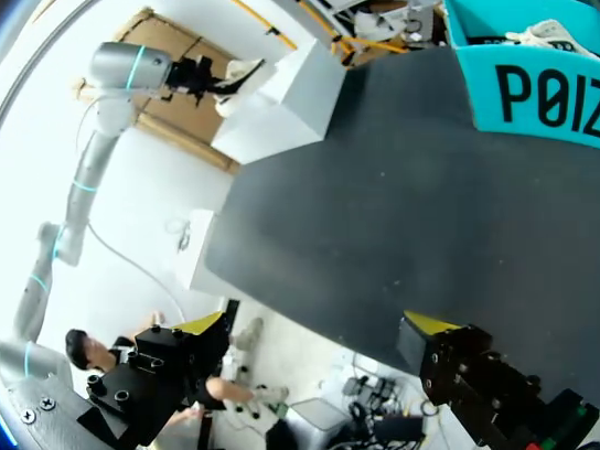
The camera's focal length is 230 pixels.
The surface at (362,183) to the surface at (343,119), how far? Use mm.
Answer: Roughly 204 mm in a straight line.
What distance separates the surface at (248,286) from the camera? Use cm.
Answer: The surface at (248,286) sits about 51.9 cm away.
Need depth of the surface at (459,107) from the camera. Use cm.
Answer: The camera is 30.0 cm from the surface at (459,107).
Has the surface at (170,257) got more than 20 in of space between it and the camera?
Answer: yes
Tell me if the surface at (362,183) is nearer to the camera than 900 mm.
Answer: yes
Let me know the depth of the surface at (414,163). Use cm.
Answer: That's 33.6 cm.
